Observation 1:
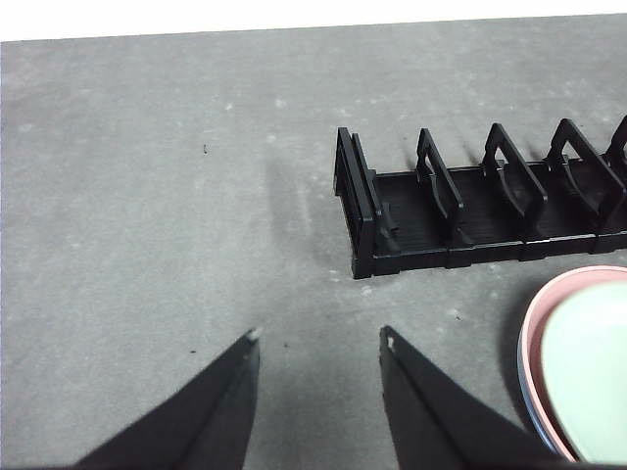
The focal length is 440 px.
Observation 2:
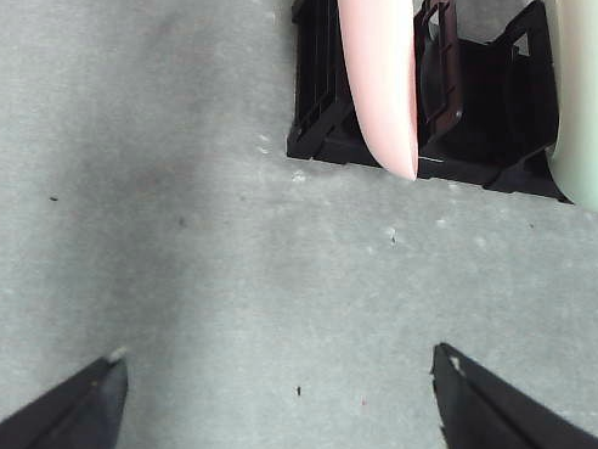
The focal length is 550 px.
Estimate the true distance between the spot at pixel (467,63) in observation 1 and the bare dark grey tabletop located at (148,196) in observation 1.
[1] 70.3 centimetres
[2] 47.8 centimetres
[2]
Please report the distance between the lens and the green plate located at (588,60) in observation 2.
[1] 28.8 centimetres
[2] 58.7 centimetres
[1]
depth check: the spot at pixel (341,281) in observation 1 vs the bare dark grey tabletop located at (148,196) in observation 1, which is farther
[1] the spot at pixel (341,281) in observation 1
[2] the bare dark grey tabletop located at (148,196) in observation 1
[2]
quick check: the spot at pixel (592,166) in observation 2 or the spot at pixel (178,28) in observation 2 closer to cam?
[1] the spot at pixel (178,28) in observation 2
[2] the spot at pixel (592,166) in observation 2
[2]
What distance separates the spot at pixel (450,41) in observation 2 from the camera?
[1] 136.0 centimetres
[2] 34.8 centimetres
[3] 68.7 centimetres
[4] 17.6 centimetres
[2]
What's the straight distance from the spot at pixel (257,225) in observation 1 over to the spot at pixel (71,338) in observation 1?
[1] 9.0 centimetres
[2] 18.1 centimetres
[2]
